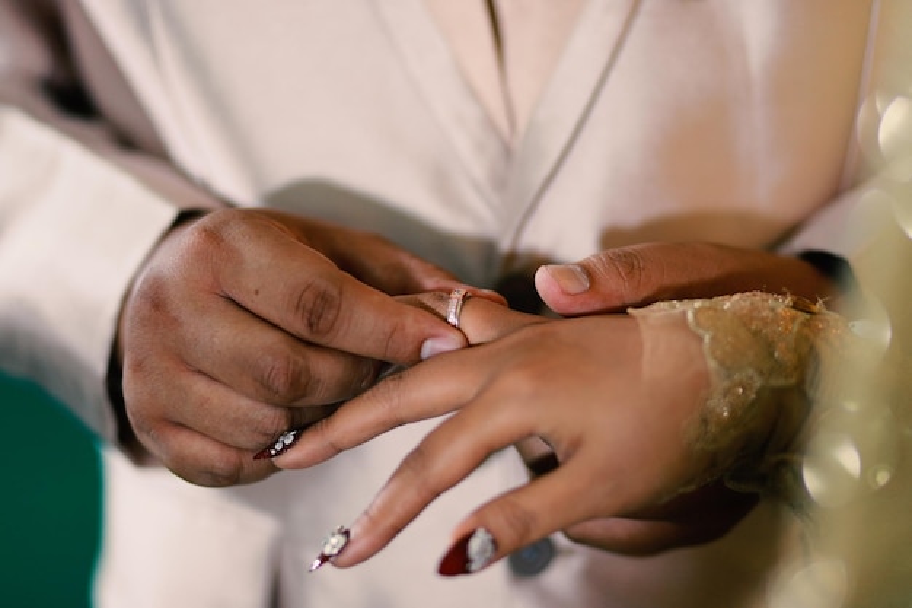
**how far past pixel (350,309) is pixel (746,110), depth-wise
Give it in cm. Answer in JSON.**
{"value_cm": 9.5}

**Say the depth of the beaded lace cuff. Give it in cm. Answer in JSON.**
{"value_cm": 39.1}

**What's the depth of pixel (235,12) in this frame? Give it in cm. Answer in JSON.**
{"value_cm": 56.1}

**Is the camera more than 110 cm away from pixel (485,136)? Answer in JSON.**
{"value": false}

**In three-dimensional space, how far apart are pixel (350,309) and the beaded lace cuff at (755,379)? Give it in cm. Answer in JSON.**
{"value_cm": 14.9}

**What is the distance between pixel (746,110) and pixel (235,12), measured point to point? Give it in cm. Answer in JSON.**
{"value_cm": 24.8}

